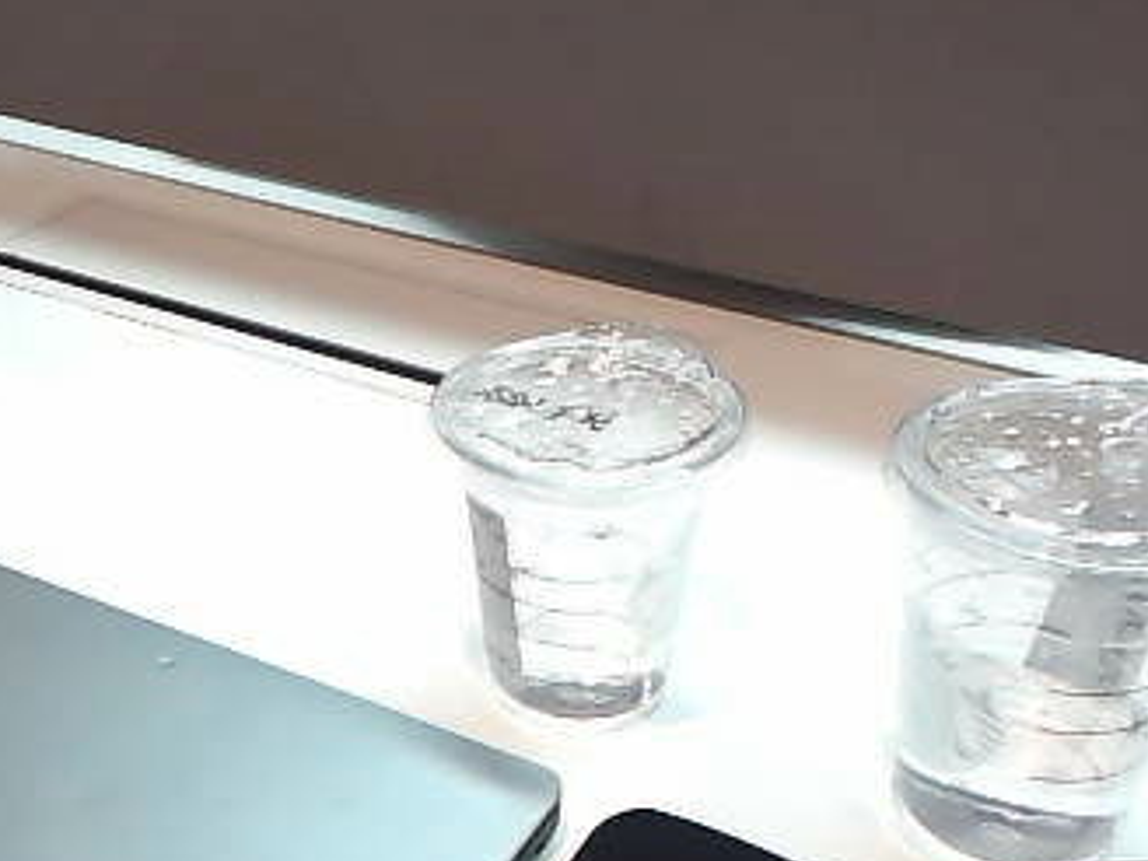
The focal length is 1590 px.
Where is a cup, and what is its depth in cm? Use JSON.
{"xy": [586, 435], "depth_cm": 46.3}
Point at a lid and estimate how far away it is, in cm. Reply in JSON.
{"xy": [1076, 470], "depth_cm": 41.8}
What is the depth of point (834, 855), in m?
0.470
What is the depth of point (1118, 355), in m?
0.690
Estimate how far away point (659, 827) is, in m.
0.473
